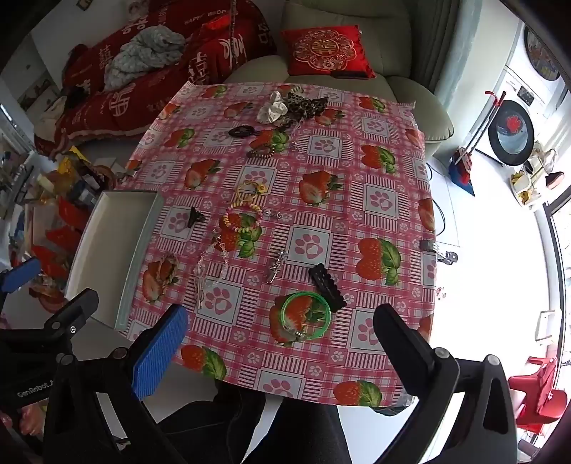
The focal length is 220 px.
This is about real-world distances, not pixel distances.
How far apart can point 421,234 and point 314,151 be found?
0.28m

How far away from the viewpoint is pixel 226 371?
0.976ft

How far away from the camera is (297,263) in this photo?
1.169 ft

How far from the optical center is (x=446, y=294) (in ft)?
2.76

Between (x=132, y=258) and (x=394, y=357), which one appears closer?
(x=394, y=357)

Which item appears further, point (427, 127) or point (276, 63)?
point (276, 63)

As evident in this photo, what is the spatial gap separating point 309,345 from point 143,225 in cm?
39.7

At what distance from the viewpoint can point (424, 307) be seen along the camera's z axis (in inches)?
12.36

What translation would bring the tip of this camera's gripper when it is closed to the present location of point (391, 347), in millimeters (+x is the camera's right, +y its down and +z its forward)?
(50, 11, -46)

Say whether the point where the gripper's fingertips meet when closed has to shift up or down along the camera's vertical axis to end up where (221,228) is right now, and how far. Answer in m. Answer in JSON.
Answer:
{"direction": "up", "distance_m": 0.064}

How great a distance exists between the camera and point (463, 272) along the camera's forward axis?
871 mm

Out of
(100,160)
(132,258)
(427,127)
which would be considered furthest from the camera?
(100,160)

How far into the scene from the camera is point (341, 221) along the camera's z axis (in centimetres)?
38.0

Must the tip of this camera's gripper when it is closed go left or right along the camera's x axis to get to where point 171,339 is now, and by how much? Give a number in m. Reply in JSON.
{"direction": "left", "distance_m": 0.055}

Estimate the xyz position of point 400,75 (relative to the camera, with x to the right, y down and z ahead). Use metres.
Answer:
(0.676, -0.936, 0.814)

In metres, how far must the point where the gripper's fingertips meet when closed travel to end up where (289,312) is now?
0.21

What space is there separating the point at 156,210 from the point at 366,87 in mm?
907

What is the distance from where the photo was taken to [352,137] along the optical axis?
46.0cm

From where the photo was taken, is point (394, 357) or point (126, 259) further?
point (126, 259)

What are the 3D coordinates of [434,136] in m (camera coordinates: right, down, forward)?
(0.586, -0.406, 0.603)

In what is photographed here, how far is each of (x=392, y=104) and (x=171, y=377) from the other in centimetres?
136.4

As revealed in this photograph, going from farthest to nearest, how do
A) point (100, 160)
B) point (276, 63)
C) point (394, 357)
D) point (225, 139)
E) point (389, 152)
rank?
point (100, 160), point (276, 63), point (225, 139), point (389, 152), point (394, 357)

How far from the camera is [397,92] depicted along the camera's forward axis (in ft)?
2.31

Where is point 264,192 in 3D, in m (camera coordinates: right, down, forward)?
(-0.028, -0.097, 0.413)

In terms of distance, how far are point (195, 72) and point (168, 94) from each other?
261mm

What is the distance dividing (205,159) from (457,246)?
1257mm

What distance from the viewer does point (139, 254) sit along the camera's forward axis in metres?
0.36
